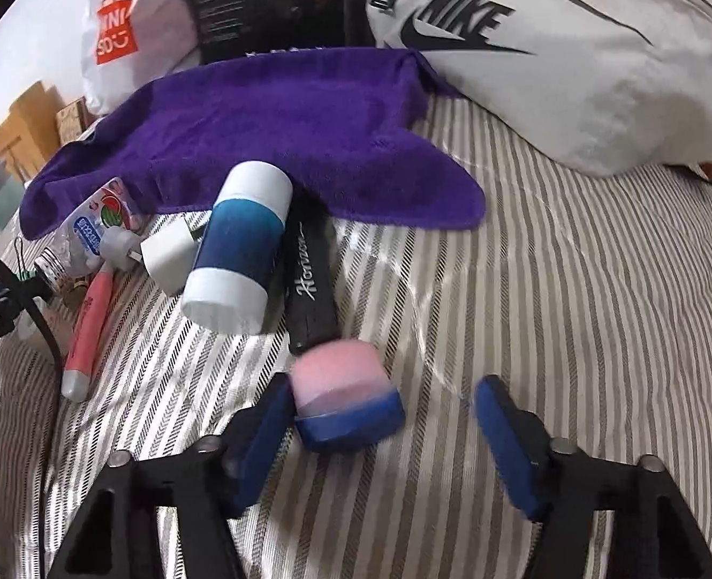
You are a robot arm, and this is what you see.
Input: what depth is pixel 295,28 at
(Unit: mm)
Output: About 301 millimeters.
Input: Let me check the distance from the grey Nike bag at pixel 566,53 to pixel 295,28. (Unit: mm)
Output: approx 313 millimeters
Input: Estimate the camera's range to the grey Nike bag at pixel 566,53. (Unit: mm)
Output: Approximately 136 millimeters.
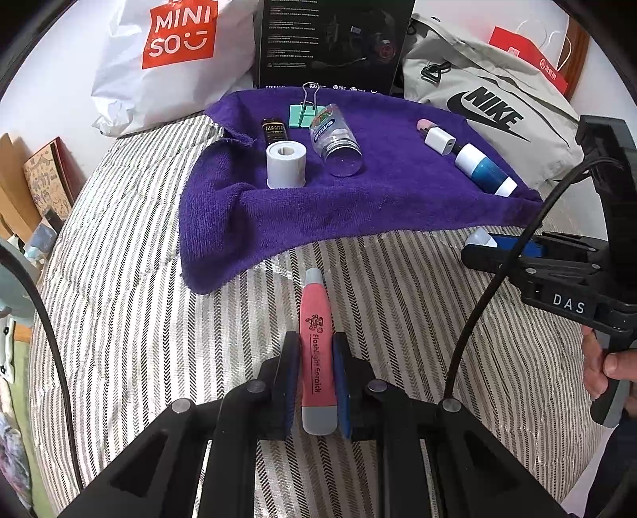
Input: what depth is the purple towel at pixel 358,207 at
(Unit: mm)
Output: About 146 millimeters.
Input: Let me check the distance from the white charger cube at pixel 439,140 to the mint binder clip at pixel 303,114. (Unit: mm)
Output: approx 163 millimeters
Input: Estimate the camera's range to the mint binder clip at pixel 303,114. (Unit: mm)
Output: Approximately 222 millimeters.
